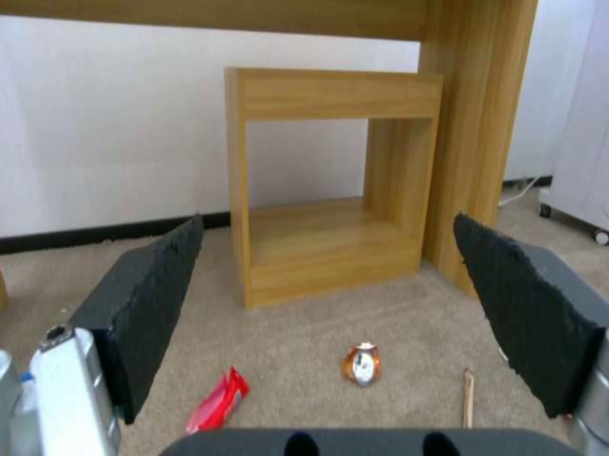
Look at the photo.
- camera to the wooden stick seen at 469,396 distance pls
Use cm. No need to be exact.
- 65 centimetres.
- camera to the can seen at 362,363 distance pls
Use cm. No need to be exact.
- 68 centimetres.
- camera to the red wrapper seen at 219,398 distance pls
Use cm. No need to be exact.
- 59 centimetres.
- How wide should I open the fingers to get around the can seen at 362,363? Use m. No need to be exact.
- 0.08 metres.
